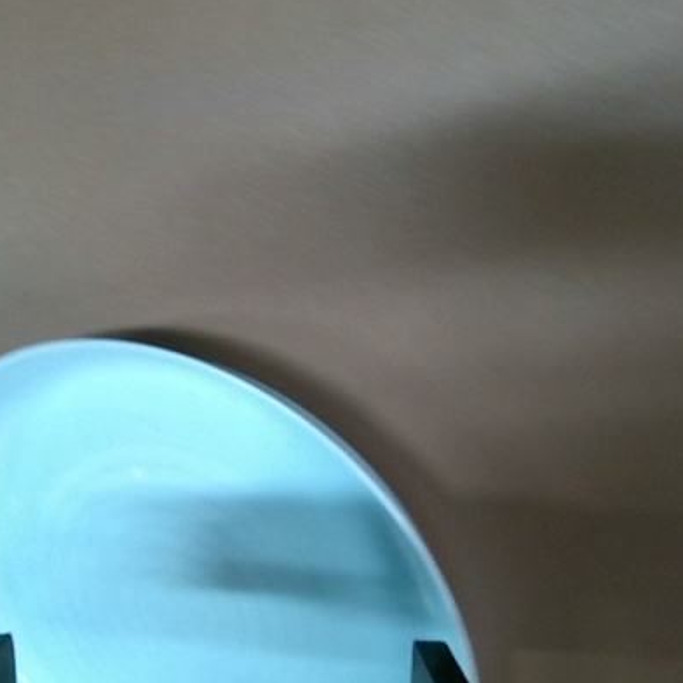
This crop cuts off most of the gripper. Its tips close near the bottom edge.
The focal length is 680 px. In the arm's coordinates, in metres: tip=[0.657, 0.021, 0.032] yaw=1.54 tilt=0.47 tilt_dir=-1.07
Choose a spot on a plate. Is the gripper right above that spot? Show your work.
Plate: at (211, 586)
Going straight down, the gripper lands at: (267, 589)
Error right in the image ≈ -0.018 m
Error up in the image ≈ -0.004 m
Image right, in the arm's axes = (cos(yaw), sin(yaw)) = (cos(1.54), sin(1.54)) = (0.031, 1.000)
Image up, in the arm's axes = (-sin(yaw), cos(yaw)) = (-1.000, 0.031)
Move = error right × image right + error up × image up = -0.018 × (0.031, 1.000) + (-0.004) × (-1.000, 0.031) = (0.003, -0.018) m
Goal = tip + move = (0.657, 0.021) + (0.003, -0.018) = (0.660, 0.003) m
Length of the move = √(0.003² + (-0.018)²) = 0.018 m
Lined up (within 0.02 m)? 0.018 < 0.02, so yes
